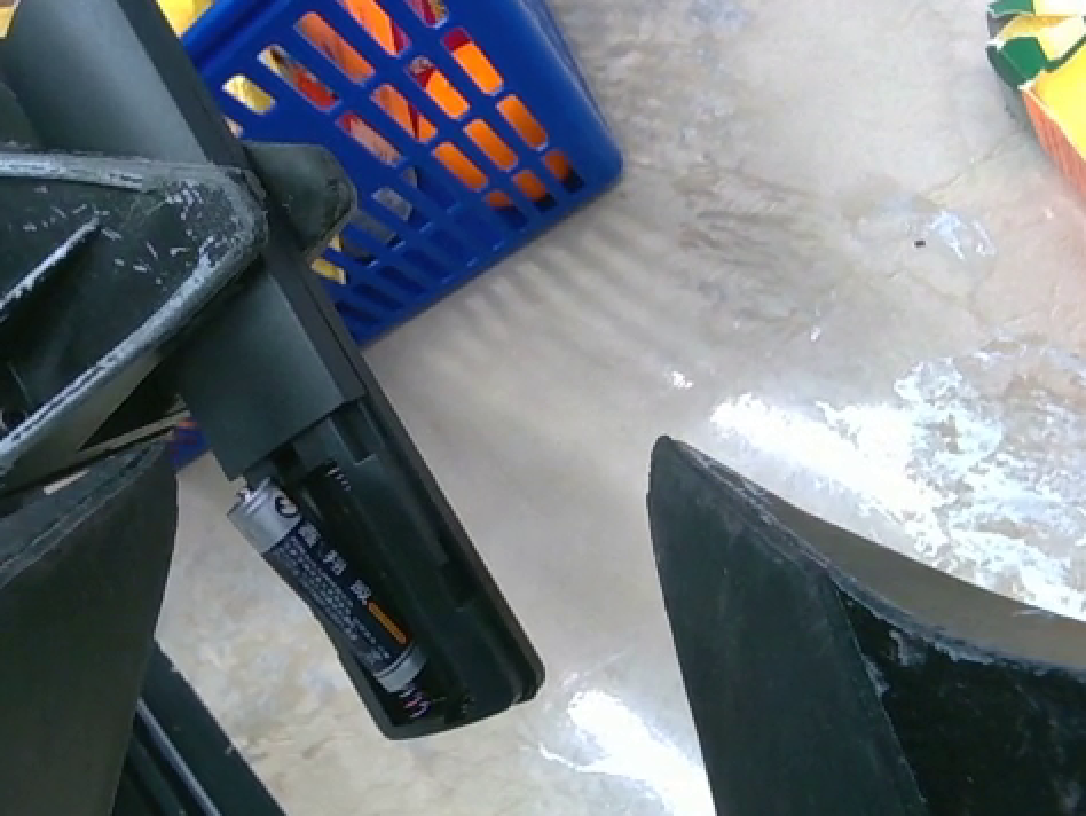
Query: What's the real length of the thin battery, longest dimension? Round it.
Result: 4 cm
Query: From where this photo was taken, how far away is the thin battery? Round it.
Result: 15 cm
